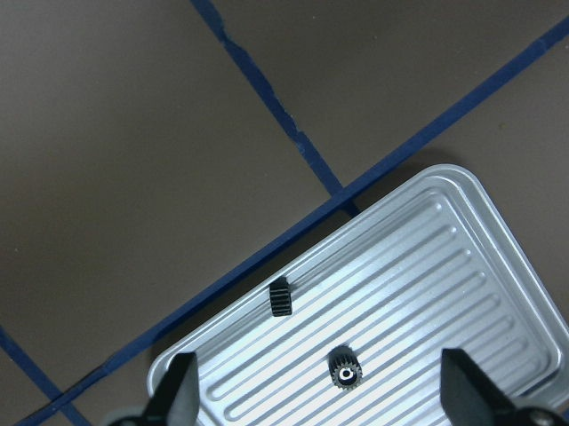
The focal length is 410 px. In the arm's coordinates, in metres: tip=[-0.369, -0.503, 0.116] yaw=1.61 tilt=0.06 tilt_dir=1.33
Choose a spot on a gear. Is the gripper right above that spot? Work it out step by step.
Gear: at (344, 367)
Where the gripper would land: (295, 281)
Gap right in the image ≈ 0.031 m
Gap up in the image ≈ -0.058 m
Image right, in the arm's axes = (cos(yaw), sin(yaw)) = (cos(1.61), sin(1.61)) = (-0.039, 0.999)
Image up, in the arm's axes = (-sin(yaw), cos(yaw)) = (-0.999, -0.039)
Move = gap right × image right + gap up × image up = 0.031 × (-0.039, 0.999) + (-0.058) × (-0.999, -0.039) = (0.057, 0.033) m
Goal = tip + move = (-0.369, -0.503) + (0.057, 0.033) = (-0.312, -0.470) m
Length of the move = √(0.057² + 0.033²) = 0.066 m
Lined up (within 0.02 m)? 0.066 ≥ 0.02, so no
